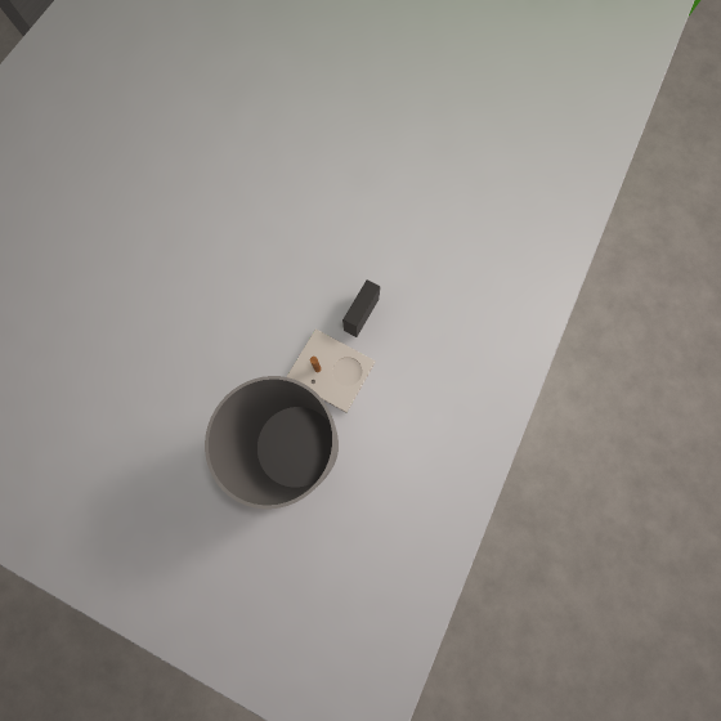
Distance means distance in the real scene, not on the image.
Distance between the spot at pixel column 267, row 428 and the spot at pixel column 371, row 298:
0.185 metres
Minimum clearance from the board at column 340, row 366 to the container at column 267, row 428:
0.012 metres
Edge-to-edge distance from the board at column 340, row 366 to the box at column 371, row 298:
0.016 metres
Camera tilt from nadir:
13°
